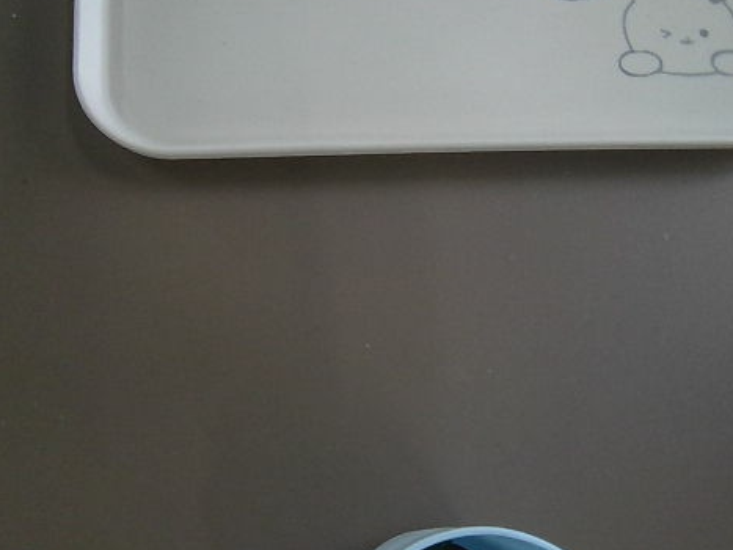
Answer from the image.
- the point at (711, 535) observed depth (centimetres): 26.8
- the point at (22, 382) camera range (centimetres): 25.5
- the point at (229, 206) z distance from camera (centimetres): 27.7
- the point at (686, 203) depth estimate (centimetres): 29.7
- the point at (116, 244) depth value (centimetres): 26.9
- Euclidean distance the point at (229, 206) to the point at (669, 110) (centimetres): 18.5
- camera range to the point at (572, 206) (centimetres): 29.1
